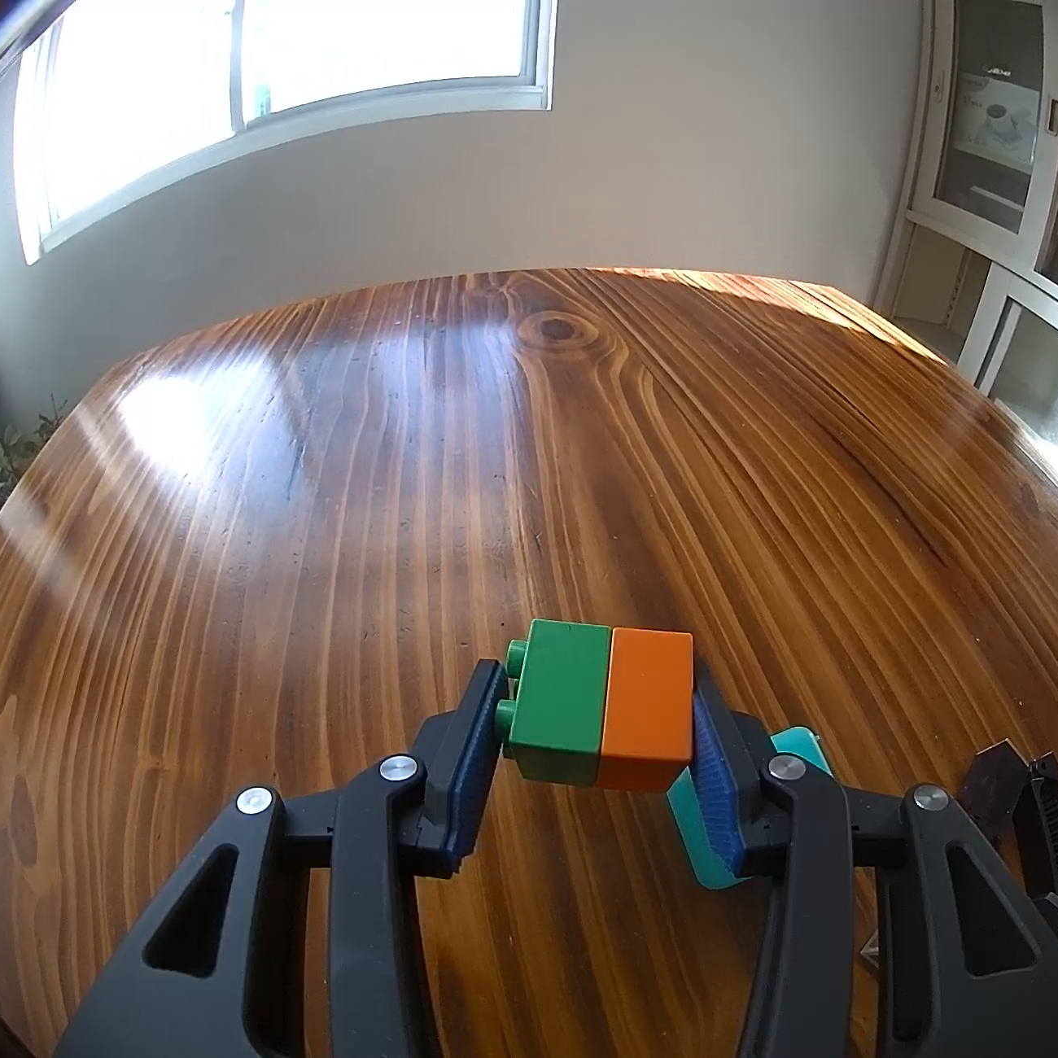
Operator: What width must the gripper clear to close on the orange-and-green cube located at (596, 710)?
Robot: 3.8 cm.
